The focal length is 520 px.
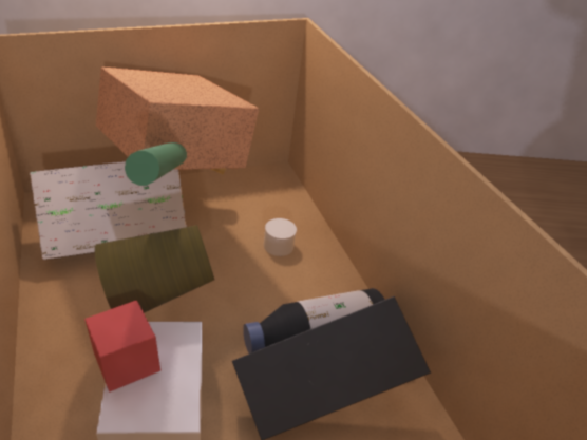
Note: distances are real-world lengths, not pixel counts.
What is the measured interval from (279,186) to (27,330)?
1.297 feet

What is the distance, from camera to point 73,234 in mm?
577

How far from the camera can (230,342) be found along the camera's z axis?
54.0 centimetres

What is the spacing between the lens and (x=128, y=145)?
535 millimetres

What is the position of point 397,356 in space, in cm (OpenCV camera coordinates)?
(8.9, 11.8, 46.7)

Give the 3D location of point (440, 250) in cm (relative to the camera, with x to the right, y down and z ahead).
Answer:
(12.9, 2.8, 48.7)

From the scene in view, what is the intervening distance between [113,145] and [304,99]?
0.269 m

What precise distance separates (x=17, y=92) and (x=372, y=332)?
49.7 cm

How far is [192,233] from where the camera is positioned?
47.1 cm

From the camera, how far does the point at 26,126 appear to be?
2.086 feet

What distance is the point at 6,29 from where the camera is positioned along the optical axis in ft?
2.497

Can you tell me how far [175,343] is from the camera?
44.7 cm

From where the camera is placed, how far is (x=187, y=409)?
40.0 centimetres

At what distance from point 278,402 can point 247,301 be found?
0.155 m

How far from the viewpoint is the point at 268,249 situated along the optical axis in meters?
0.651

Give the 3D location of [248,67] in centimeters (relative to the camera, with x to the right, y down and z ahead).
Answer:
(-6.0, -20.3, 70.0)
